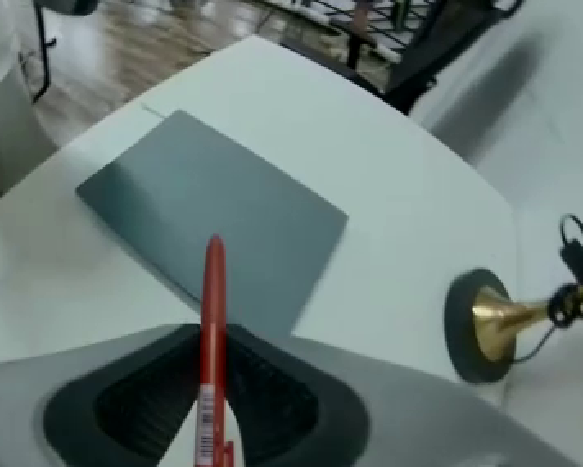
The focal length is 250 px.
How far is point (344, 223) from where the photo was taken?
261 millimetres

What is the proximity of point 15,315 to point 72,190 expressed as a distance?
0.415 ft

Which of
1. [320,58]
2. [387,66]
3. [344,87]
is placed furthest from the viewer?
[387,66]

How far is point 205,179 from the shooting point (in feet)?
0.73

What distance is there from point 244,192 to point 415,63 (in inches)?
33.37

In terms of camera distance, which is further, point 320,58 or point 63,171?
point 320,58

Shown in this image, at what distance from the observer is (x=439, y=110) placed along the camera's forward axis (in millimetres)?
1177

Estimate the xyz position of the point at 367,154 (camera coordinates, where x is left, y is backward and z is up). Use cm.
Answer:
(-10.9, -34.3, 10.6)

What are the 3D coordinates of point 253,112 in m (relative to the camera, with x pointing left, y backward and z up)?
(0.045, -0.300, 0.160)

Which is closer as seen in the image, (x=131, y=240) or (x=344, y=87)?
(x=131, y=240)

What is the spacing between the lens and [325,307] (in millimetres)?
234

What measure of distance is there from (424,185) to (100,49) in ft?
7.40

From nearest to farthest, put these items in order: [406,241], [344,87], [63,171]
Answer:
[63,171] < [406,241] < [344,87]

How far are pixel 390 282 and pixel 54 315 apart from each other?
1.034ft

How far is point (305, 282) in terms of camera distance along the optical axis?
0.719ft

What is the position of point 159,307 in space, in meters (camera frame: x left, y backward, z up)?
(0.099, -0.172, -0.061)

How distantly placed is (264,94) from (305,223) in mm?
213

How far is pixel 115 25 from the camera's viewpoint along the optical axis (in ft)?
4.51

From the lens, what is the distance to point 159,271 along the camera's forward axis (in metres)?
0.18

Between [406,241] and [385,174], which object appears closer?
[406,241]

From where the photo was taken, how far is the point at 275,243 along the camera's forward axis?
224 mm

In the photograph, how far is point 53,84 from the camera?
950mm

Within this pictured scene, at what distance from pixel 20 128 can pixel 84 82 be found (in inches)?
59.48
